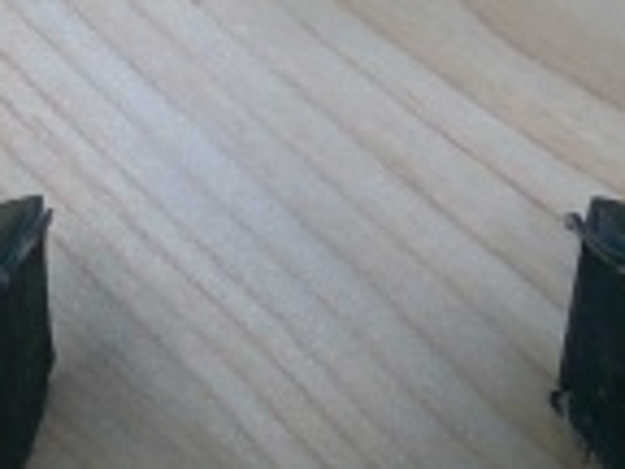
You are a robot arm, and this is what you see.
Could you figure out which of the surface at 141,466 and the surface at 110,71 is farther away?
The surface at 110,71.
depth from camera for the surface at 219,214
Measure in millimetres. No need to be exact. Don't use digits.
One hundred eighteen millimetres.
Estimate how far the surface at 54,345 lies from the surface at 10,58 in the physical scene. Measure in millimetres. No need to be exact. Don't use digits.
Forty-four millimetres.
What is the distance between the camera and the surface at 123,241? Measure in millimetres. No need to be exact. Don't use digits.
One hundred fifteen millimetres.
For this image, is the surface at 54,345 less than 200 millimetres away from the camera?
Yes.
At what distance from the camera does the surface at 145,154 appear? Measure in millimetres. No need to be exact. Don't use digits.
One hundred twenty-one millimetres.
